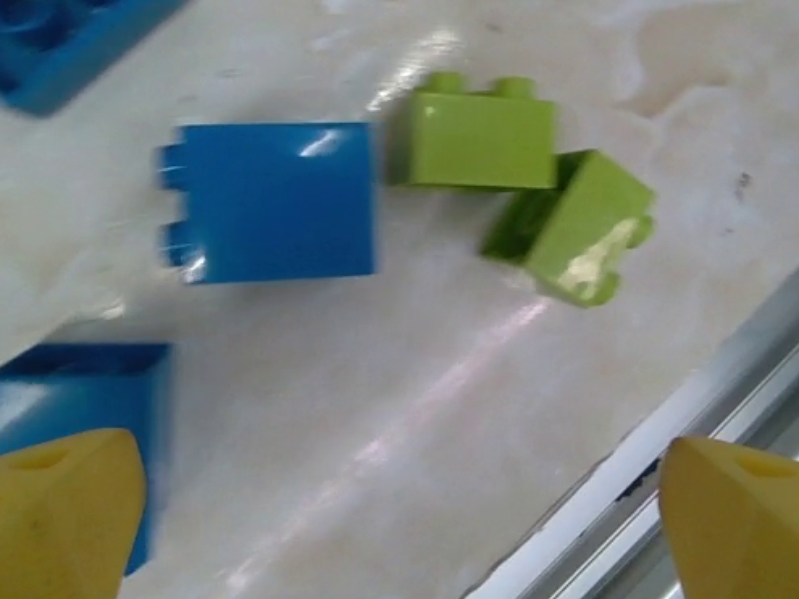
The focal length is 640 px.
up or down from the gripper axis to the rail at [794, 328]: down
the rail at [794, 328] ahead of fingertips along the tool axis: 8.9 centimeters
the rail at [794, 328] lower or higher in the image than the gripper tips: higher
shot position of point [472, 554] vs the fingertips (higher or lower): lower
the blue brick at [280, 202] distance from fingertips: 5.8 centimeters
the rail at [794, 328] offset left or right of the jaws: right 11.9 centimeters
